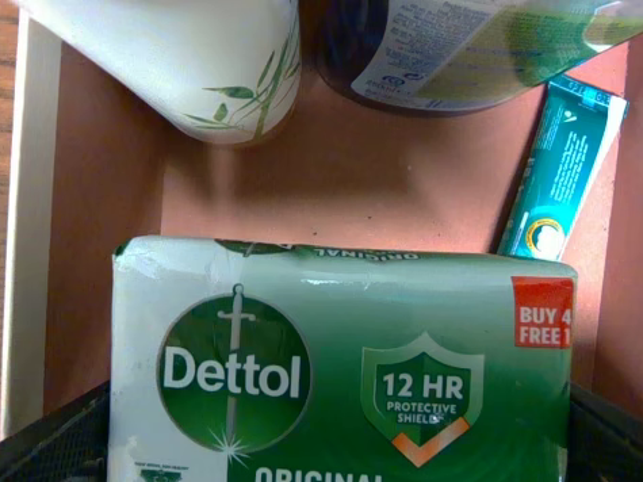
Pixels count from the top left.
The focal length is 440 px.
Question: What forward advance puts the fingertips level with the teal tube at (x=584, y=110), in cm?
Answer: The teal tube at (x=584, y=110): 10.9 cm.

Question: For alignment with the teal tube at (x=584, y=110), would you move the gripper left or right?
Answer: Right, no doubt.

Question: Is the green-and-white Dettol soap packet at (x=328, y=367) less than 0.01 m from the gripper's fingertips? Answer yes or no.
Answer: no

